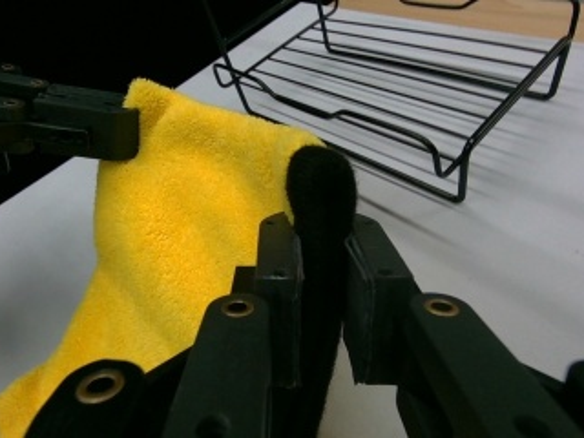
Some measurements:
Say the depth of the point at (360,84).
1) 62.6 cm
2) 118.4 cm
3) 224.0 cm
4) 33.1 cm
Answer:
4) 33.1 cm
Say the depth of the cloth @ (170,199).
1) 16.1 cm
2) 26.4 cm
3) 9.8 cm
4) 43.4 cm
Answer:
1) 16.1 cm
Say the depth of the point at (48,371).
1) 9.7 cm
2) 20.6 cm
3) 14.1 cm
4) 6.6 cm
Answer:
2) 20.6 cm
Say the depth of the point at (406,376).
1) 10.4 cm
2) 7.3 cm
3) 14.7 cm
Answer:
2) 7.3 cm
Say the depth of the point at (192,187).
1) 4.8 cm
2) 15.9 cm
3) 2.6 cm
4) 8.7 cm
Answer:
2) 15.9 cm
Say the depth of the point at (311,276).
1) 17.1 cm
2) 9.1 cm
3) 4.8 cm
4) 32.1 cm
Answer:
2) 9.1 cm
